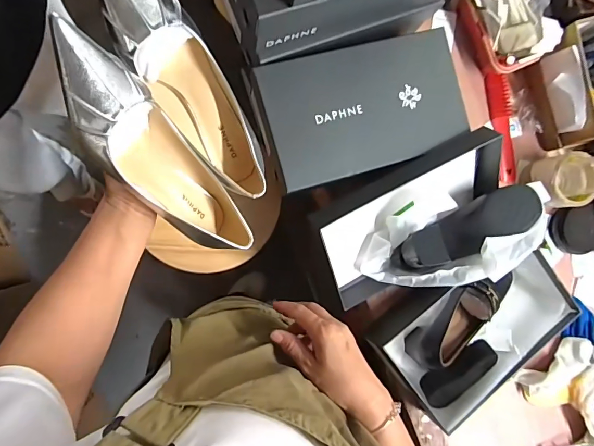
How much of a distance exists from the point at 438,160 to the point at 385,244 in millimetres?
141

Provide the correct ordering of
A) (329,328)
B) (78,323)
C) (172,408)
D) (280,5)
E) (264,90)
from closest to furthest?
1. (172,408)
2. (78,323)
3. (329,328)
4. (280,5)
5. (264,90)

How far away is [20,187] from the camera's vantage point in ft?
2.454

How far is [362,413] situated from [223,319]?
18.3cm

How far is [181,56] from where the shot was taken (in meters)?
0.399

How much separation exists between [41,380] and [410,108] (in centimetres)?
54.6

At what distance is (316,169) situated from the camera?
0.561 metres

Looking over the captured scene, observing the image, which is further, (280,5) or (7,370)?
(280,5)

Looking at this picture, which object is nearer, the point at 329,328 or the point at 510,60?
the point at 329,328

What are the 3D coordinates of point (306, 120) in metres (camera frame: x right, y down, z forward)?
(0.013, -0.144, 0.562)

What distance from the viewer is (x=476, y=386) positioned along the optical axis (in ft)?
2.014

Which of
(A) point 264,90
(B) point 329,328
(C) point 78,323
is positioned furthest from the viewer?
(A) point 264,90

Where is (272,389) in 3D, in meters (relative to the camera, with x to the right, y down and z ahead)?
(-0.020, 0.134, 0.312)

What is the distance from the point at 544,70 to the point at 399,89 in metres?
0.280

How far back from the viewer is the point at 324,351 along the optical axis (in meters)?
0.402

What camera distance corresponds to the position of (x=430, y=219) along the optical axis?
618mm

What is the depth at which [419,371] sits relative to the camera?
625 mm

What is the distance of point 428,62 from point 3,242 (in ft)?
3.910

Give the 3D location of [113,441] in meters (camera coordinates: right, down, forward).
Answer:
(-0.100, 0.119, 0.211)

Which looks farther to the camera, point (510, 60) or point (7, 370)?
point (510, 60)

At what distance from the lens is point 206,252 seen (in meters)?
0.712

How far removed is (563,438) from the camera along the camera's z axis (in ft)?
2.359

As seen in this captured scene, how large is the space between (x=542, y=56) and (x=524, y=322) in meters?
0.438
